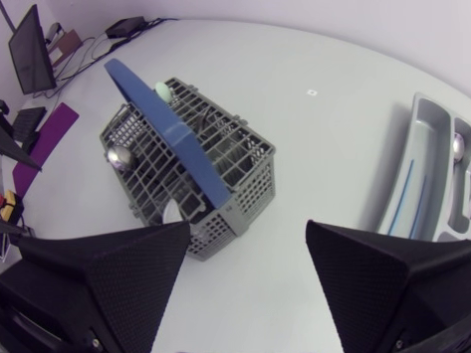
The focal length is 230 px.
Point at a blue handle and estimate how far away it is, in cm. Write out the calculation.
Pixel: (138, 94)
Endpoints: (161, 136), (181, 120)
Size in the image = √((181 − 161)² + (136 − 120)²) = 26 px
Real size ≈ 1.6 cm
Distance from the camera = focal length × real size ÷ size in the image = 230 × 1.6 ÷ 26 = 14.2 cm
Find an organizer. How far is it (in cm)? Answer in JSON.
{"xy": [165, 177], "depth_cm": 22.1}
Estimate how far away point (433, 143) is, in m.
0.33
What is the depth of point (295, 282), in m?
0.26
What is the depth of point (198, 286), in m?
0.27
